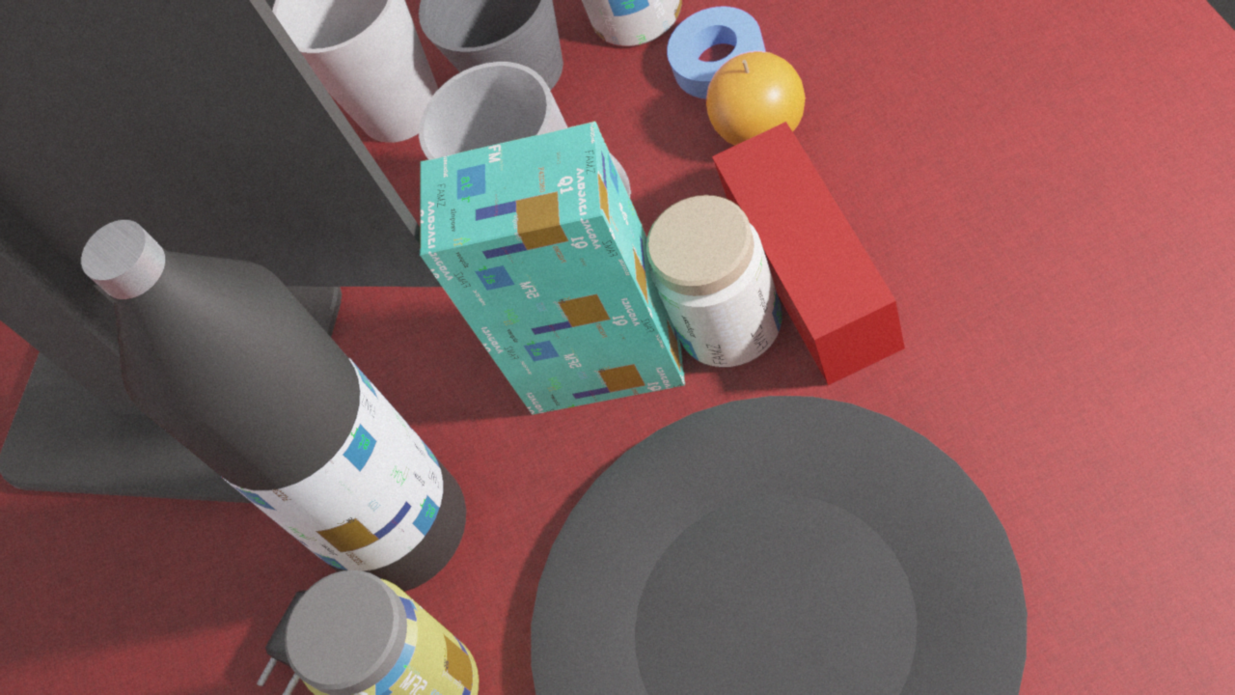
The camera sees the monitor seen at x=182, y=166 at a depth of 712 millimeters.
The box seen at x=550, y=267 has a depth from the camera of 745 millimeters.
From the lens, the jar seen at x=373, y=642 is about 706 millimeters away.
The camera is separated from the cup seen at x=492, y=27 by 1023 millimeters.
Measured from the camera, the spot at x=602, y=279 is 758 millimeters away.
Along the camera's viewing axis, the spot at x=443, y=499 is 827 millimeters out.
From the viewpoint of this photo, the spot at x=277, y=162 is 695 millimeters away.
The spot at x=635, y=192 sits 944 millimeters from the camera.
